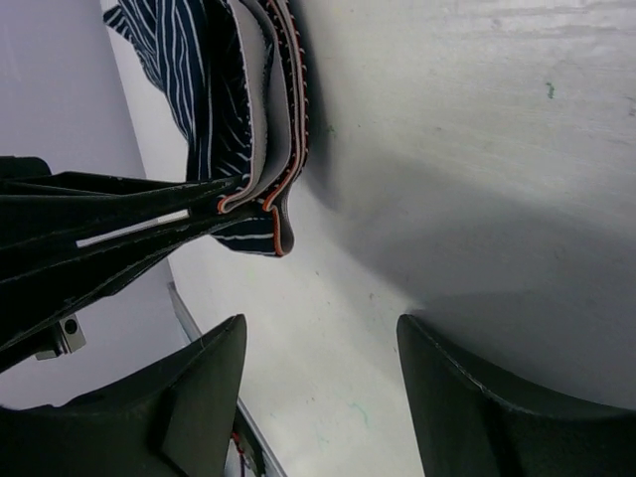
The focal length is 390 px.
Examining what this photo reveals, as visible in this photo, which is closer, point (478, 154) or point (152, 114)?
point (478, 154)

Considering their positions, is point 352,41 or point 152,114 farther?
point 152,114

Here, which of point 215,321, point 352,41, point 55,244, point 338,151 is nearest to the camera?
point 55,244

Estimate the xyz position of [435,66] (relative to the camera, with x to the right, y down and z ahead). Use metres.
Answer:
(0.030, -0.049, 0.105)

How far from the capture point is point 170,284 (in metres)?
0.74

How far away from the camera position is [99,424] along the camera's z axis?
0.05 m

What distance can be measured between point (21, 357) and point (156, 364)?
0.309 feet

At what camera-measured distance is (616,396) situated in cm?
9.0

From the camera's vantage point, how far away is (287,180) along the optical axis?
14.7 centimetres

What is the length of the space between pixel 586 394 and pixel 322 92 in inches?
5.14

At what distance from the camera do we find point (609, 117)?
75mm

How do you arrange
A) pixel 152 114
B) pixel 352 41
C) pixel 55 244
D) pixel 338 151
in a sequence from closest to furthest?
pixel 55 244, pixel 352 41, pixel 338 151, pixel 152 114

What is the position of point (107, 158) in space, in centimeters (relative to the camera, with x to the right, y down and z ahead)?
(-33.2, -13.1, 59.0)

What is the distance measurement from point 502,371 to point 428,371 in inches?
0.94

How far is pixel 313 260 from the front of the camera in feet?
0.67

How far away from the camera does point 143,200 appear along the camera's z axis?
0.12 metres

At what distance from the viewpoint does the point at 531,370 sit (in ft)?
0.36

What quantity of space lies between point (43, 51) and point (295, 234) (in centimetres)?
51.6

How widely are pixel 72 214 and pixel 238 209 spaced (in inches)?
2.02

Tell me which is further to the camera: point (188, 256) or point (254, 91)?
point (188, 256)

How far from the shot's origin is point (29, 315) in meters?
0.11

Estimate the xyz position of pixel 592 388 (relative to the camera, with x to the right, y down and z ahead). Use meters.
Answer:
(0.065, 0.035, 0.094)

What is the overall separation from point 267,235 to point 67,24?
549mm
